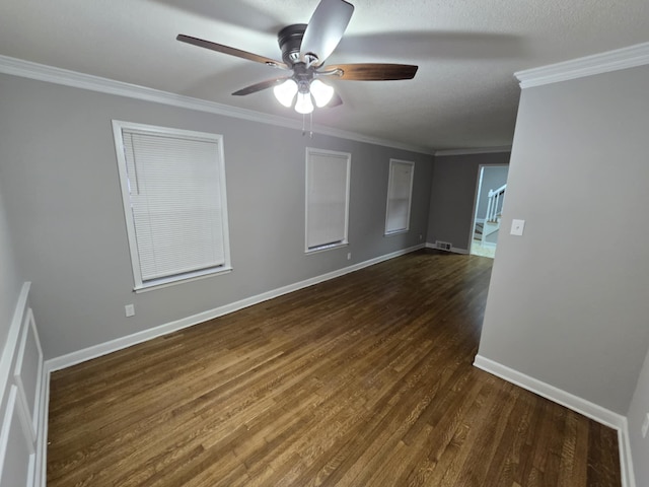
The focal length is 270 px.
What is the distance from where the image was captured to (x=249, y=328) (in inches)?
116

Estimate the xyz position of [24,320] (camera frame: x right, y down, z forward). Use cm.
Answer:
(-185, 47, 166)

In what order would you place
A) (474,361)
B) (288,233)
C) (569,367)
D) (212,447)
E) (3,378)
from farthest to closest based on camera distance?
(288,233) > (474,361) > (569,367) > (212,447) > (3,378)

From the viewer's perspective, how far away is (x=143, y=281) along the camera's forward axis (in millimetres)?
2611

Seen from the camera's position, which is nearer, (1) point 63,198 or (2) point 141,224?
(1) point 63,198

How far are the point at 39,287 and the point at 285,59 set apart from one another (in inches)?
97.7

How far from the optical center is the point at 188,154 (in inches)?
105

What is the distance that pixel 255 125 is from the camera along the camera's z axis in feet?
10.1

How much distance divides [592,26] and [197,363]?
3.37m

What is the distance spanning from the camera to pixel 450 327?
3041 millimetres

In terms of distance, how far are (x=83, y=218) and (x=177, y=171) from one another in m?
0.85

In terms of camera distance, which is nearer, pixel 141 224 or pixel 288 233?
pixel 141 224

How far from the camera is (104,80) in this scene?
2.08 meters

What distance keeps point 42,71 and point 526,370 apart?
4.22 meters

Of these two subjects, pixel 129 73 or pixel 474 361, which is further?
pixel 474 361

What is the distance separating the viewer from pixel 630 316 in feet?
5.60

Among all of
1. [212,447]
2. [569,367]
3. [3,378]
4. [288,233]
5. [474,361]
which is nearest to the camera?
[3,378]

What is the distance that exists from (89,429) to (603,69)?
3882 millimetres

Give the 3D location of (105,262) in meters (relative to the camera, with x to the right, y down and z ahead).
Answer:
(-1.90, 0.16, 2.35)

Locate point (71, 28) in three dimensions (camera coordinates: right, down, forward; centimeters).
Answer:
(-131, -111, 140)

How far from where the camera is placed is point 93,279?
2314 mm

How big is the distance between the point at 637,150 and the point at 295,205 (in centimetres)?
307

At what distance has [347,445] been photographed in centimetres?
166
